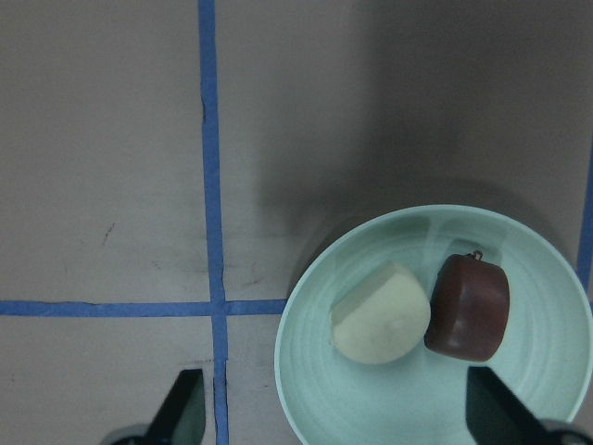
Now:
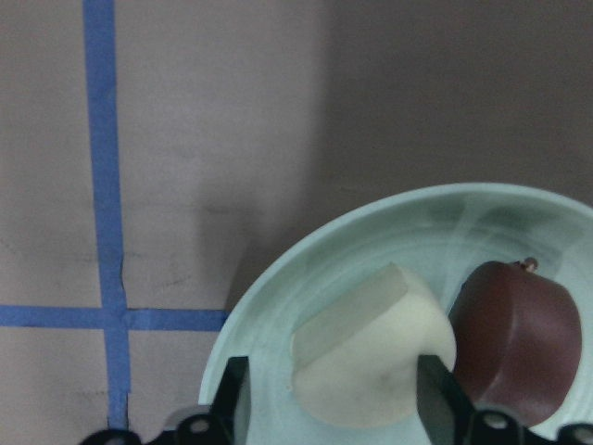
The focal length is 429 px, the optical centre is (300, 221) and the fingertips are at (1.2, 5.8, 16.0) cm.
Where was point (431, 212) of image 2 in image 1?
[409, 225]
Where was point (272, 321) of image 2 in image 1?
[317, 303]
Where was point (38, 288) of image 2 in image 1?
[173, 291]
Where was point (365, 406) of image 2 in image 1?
[377, 345]
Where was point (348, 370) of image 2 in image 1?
[365, 322]
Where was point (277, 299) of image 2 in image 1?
[319, 288]
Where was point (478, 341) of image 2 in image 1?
[445, 304]
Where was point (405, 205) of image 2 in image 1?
[391, 220]
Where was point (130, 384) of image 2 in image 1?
[227, 353]
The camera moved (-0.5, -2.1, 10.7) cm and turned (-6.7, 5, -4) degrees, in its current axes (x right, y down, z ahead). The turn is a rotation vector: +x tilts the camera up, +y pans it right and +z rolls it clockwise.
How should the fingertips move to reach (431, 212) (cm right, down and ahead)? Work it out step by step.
In image 1: (409, 225)
Lens distortion: small
With the camera's turn undone = (409, 225) rotated by (6.7, -5, 4) degrees = (372, 181)
Shift in x = 372 - 431 = -59 px
Pixels from centre = 372 - 300 = 72 px
Depth = (focal length * move right - pixels from centre * move ahead) / shift = (429 * (-0.5) - 72 * 10.7) / (-59) = (-214.5 - 770.4) / (-59) = -984.9 / (-59) = 16.7 cm
Right of the camera = (x - centre x) * depth / focal length = (431 - 300) * 16.7 / 429 = 5.1 cm
Down from the camera = (y - centre y) * depth / focal length = (212 - 221) * 16.7 / 429 = -0.4 cm
Offset = (right, down, depth) - fingertips = (5.1, -0.4, 16.7) - (1.2, 5.8, 16.0) = (3.9, -6.2, 0.7) cm
Would closing now pinch that exact spot? no
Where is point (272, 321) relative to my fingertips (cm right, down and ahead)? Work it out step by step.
In image 1: (317, 303)
Lens distortion: small
With the camera's turn undone = (317, 303) rotated by (6.7, -5, 4) degrees = (276, 252)
Shift in y = 252 - 321 = -69 px
Pixels from centre = 252 - 221 = 31 px
Depth = (focal length * move down - pixels from centre * move ahead) / shift = (429 * (-2.1) - 31 * 10.7) / (-69) = (-900.9 - 331.7) / (-69) = -1232.6 / (-69) = 17.9 cm
Right of the camera = (x - centre x) * depth / focal length = (272 - 300) * 17.9 / 429 = -1.2 cm
Down from the camera = (y - centre y) * depth / focal length = (321 - 221) * 17.9 / 429 = 4.2 cm
Offset = (right, down, depth) - fingertips = (-1.2, 4.2, 17.9) - (1.2, 5.8, 16.0) = (-2.4, -1.6, 1.9) cm
Would closing now pinch that exact spot? no
